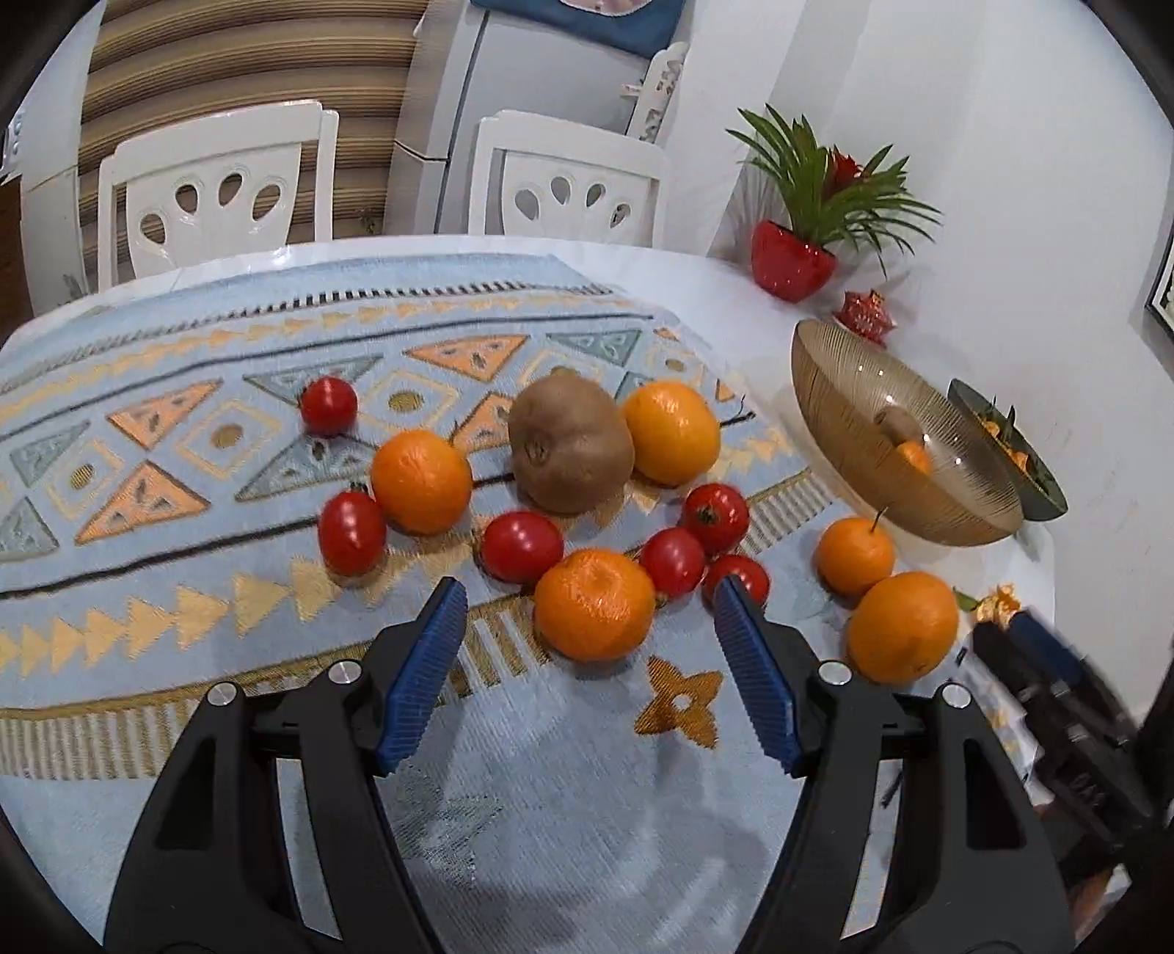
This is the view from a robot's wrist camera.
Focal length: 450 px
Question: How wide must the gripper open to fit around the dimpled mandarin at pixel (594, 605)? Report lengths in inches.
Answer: 1.7 inches

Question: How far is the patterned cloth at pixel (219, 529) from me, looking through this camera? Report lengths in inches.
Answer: 5.6 inches

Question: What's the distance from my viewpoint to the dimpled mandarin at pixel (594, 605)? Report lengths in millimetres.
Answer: 146 millimetres

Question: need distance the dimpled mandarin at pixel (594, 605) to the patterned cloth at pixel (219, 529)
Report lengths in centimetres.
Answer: 15.8 centimetres

